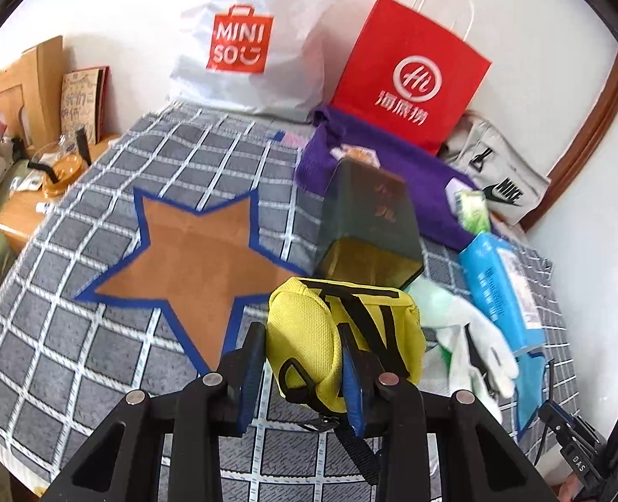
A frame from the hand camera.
When you look at this picture and think about how far things are from the camera, which would you say is nearer, pixel <460, 327> or pixel <261, 404>?
Pixel <261, 404>.
From the camera's viewpoint, is pixel <406, 399> closer in than pixel <141, 152>? Answer yes or no.
yes
Pixel <267, 327> is how far from the camera in millimetres?
Estimated at 113 millimeters.
Depth to pixel <499, 362>, please. Report lengths in millimetres.
Pixel <499, 362> sits about 197 millimeters away.
How much distance separates the camera from pixel <292, 185> in millimetres?
About 281 millimeters.
how far apart pixel <460, 327> and pixel <261, 404>
Report lengths in millimetres.
roughly 175 millimeters
